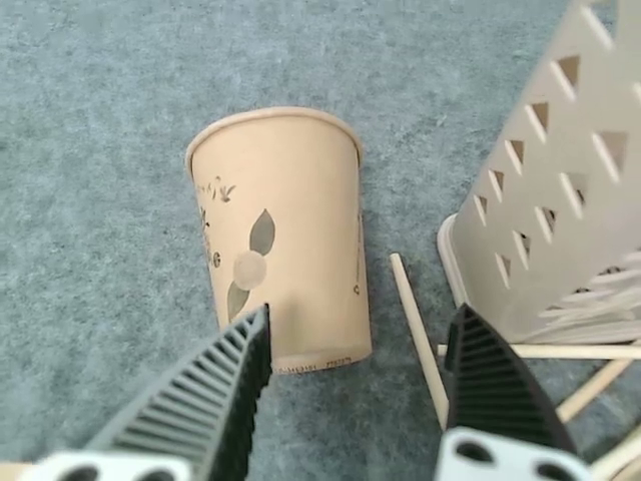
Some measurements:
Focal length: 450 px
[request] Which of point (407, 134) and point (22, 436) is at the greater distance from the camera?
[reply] Point (407, 134) lies farther out.
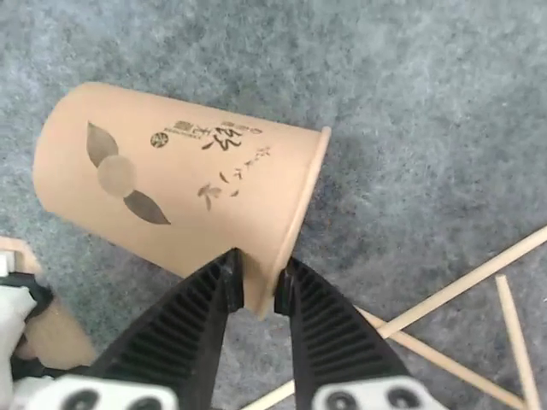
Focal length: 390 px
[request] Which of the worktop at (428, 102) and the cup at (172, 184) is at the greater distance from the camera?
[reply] The worktop lies farther out.
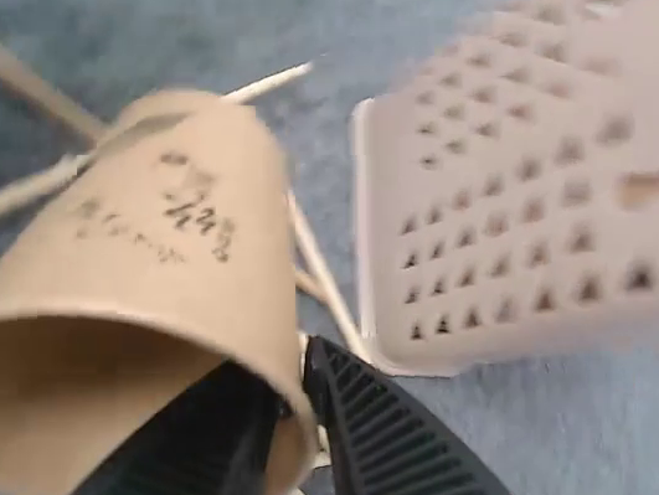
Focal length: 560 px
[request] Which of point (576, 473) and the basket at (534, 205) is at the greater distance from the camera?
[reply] Point (576, 473) lies farther out.
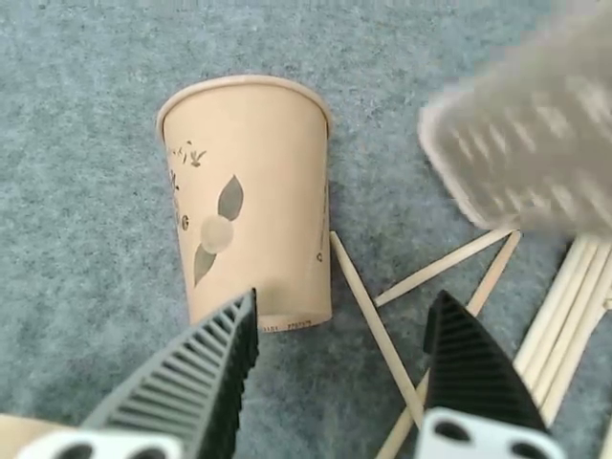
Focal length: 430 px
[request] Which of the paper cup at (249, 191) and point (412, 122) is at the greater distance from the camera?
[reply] Point (412, 122) lies farther out.
